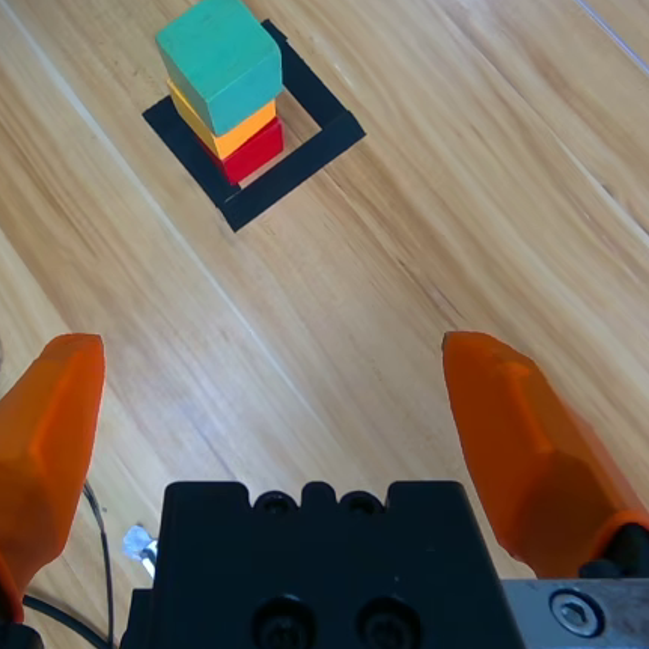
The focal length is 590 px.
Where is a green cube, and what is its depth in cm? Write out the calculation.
Location: (223, 59)
Edge pixels: (187, 12), (258, 107)
Size in pixels = √((258 − 187)² + (107 − 12)²) = 119 px
Actual size ≈ 5.1 cm
Distance = focal length × actual size / size in pixels = 590 × 5.1 / 119 = 25.3 cm
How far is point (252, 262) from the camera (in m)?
0.364
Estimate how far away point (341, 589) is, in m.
0.070
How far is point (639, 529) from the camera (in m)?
0.090
